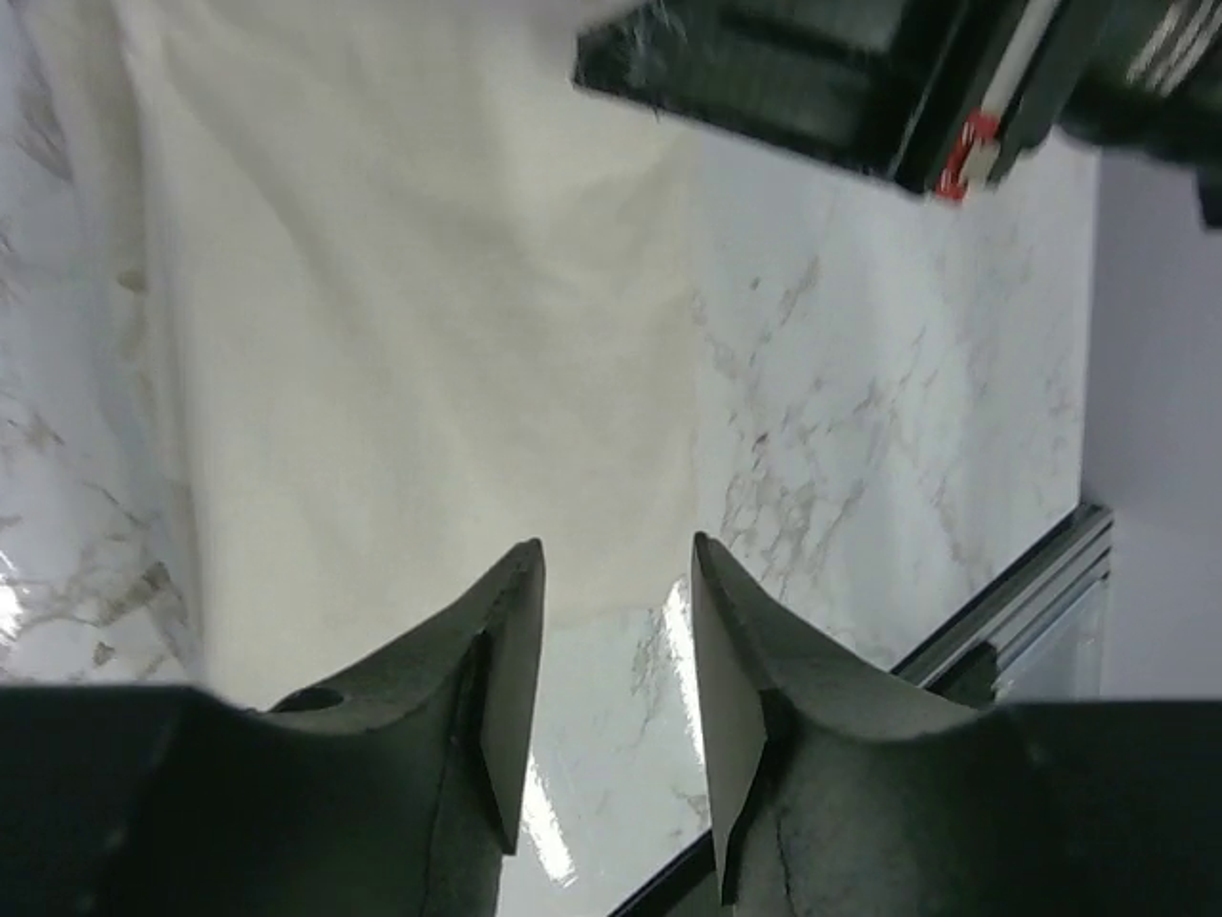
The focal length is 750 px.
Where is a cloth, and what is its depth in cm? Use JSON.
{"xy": [413, 354], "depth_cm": 27.1}
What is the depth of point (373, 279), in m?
0.258
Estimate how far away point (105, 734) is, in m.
0.033
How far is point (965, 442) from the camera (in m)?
0.514
